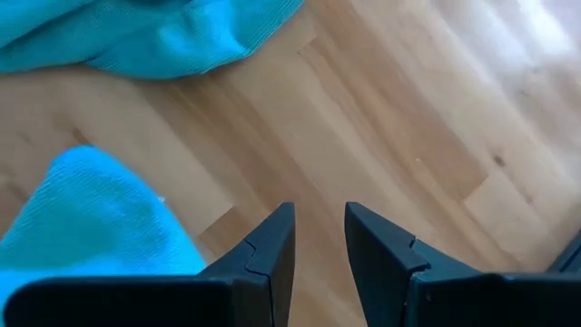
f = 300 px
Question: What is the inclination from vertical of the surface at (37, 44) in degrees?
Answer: 64 deg

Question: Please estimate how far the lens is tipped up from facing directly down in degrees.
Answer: 9 deg

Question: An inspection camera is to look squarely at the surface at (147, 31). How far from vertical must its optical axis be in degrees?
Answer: 11 deg

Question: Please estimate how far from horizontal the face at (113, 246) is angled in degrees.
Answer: 8 deg

